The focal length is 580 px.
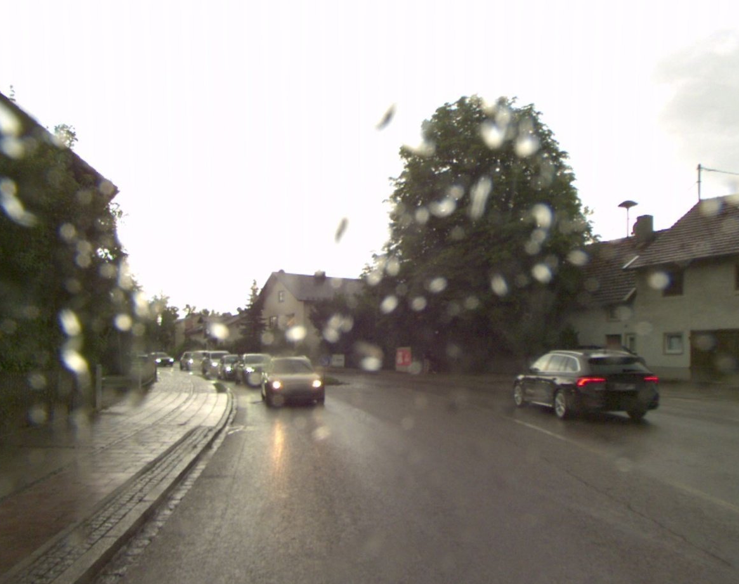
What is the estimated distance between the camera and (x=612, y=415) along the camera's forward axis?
10086 millimetres

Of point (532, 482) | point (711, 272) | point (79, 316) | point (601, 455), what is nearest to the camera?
point (532, 482)

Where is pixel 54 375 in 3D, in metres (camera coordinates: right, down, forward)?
(-6.27, 1.66, 11.09)

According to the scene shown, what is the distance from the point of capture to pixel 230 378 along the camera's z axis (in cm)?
3176

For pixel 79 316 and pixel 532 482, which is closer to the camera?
pixel 532 482

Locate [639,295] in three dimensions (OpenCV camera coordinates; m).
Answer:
(12.74, 0.31, 28.12)

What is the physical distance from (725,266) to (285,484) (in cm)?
2401

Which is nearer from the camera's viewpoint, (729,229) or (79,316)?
(79,316)

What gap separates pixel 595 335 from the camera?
30.1 metres

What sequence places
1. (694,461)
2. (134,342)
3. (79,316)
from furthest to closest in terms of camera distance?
(134,342) → (79,316) → (694,461)

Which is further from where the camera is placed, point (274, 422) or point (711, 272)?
point (711, 272)

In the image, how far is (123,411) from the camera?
49.0 feet

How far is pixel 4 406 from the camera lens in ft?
29.4

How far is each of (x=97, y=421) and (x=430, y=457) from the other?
321 inches

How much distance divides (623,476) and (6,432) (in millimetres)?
9387

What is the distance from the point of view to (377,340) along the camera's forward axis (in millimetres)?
40534

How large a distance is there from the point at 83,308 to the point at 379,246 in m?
24.2

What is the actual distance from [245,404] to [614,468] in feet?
42.4

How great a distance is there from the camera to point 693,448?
30.7ft

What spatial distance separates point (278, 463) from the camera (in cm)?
848

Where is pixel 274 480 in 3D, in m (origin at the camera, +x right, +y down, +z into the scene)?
(-1.28, 2.50, 7.37)

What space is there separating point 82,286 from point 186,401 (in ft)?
23.7

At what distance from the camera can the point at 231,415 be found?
15.3m
